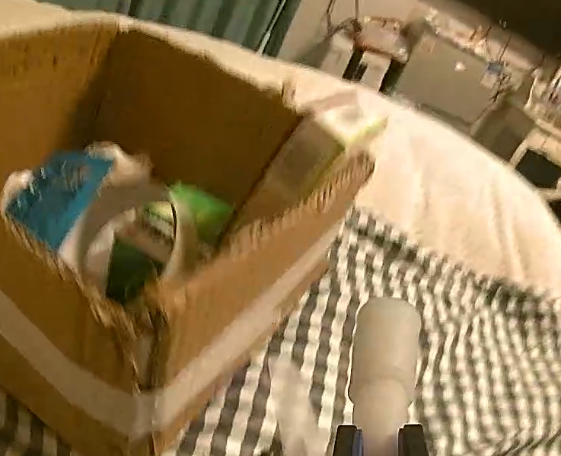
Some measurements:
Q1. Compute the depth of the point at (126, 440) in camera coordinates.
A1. 17.7 cm.

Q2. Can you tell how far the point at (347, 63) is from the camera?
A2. 179.7 cm.

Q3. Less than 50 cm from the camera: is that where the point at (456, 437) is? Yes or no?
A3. Yes.

